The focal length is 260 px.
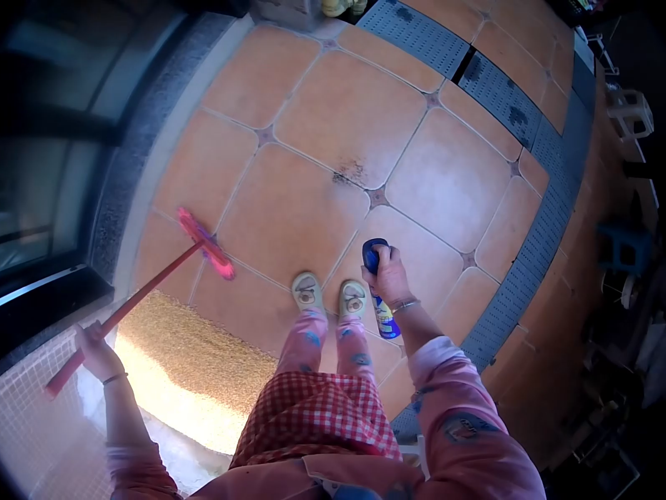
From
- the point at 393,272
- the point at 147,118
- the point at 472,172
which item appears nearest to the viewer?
the point at 393,272

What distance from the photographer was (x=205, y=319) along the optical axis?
42.13 inches

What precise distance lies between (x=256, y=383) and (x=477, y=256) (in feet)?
4.043

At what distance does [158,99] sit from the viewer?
71.0cm

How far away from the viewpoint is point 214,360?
1.094m

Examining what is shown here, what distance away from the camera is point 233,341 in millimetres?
1086

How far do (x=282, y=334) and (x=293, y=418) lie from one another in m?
0.655

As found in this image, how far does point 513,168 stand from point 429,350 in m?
1.064

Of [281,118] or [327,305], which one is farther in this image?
[327,305]

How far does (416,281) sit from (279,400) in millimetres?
746

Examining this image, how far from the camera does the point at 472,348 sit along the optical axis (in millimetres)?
1132

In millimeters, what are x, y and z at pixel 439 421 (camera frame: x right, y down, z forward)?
(132, 213, 247)

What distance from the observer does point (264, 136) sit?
3.028 ft

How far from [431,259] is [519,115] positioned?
2.847 feet

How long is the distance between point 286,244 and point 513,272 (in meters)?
1.087

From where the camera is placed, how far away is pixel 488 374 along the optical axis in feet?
3.860

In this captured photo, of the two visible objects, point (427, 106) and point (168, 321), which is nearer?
point (427, 106)

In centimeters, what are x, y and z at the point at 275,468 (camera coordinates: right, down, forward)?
(-6.5, 24.6, 20.6)

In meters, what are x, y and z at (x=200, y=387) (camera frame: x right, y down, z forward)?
(-0.745, 0.774, 1.157)

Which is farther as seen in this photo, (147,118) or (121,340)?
(121,340)

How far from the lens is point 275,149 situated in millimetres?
936

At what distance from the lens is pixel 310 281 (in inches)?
39.19

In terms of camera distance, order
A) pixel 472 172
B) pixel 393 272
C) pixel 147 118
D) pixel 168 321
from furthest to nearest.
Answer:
pixel 168 321 > pixel 472 172 > pixel 147 118 > pixel 393 272
